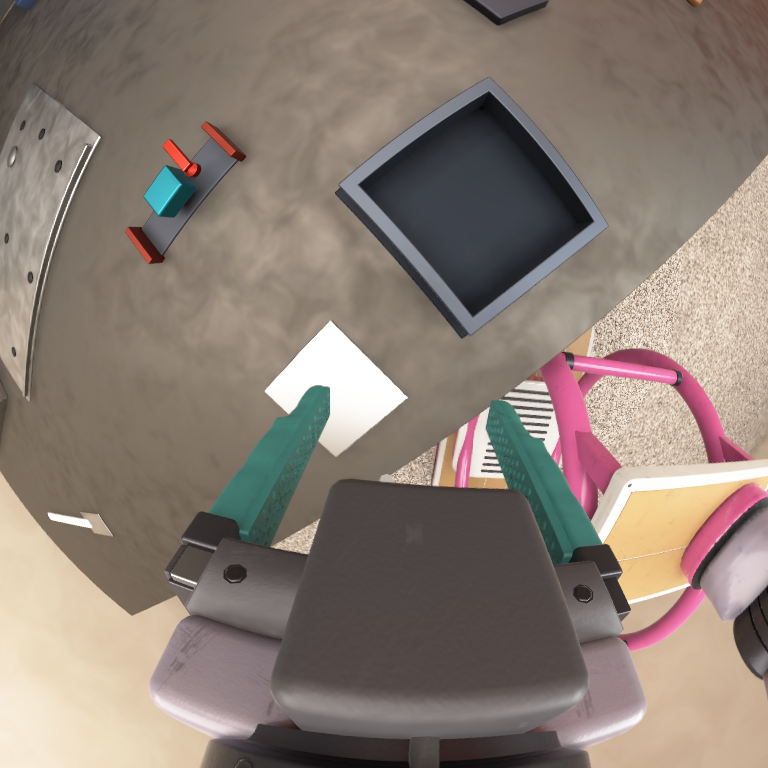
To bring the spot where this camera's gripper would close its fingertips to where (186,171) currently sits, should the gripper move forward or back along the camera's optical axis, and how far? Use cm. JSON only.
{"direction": "forward", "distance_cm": 8.1}

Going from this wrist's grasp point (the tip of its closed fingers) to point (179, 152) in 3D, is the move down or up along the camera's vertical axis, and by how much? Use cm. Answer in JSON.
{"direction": "up", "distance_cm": 24.7}

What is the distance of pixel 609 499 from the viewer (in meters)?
0.28

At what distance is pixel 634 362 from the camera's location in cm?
65.0

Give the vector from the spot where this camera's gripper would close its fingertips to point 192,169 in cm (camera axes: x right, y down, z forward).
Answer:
(-20.6, -22.8, 8.1)

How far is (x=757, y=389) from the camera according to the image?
114.2cm

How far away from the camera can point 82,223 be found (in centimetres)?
33.5

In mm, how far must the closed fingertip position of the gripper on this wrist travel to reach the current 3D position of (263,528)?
101

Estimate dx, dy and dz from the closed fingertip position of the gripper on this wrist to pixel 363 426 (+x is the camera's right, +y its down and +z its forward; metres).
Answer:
(-0.038, 0.041, 0.245)

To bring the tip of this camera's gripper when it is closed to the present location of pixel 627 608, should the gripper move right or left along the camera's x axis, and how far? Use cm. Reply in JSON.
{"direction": "right", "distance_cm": 4.4}

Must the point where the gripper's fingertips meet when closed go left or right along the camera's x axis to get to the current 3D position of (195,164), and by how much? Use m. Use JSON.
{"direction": "left", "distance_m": 0.203}

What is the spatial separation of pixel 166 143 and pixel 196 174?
0.06m

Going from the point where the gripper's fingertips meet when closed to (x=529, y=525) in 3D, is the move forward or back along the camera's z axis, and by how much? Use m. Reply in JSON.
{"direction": "back", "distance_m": 0.127}

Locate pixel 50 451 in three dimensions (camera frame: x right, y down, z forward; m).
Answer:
(-0.832, 0.168, 0.524)

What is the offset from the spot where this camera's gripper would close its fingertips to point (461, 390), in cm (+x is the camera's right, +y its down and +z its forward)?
(8.0, -0.4, 22.4)

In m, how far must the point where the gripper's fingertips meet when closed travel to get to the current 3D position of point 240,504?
0.10

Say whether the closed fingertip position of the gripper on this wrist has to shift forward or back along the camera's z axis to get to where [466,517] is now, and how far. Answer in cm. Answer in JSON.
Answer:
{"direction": "back", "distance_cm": 12.5}

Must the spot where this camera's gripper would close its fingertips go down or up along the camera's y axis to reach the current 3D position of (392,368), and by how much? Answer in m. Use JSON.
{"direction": "up", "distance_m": 0.030}
